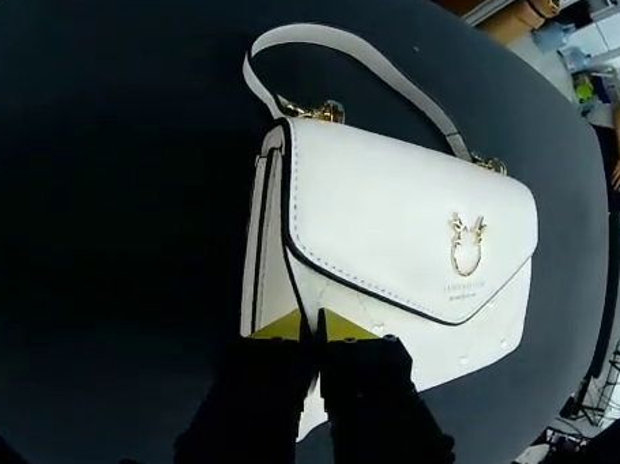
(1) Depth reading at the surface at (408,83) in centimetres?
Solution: 18.3 centimeters.
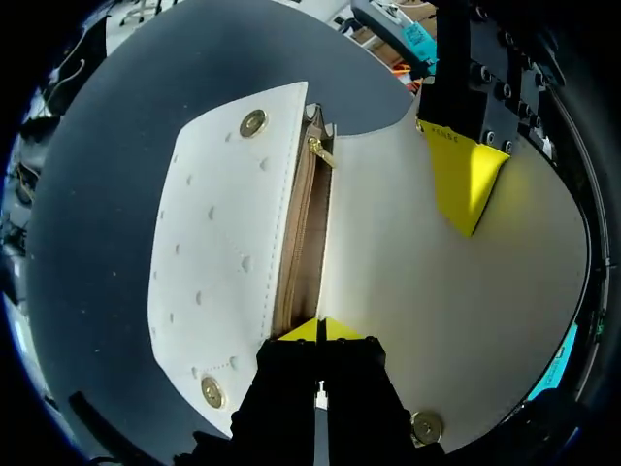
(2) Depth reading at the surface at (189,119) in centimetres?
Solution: 15.6 centimeters.
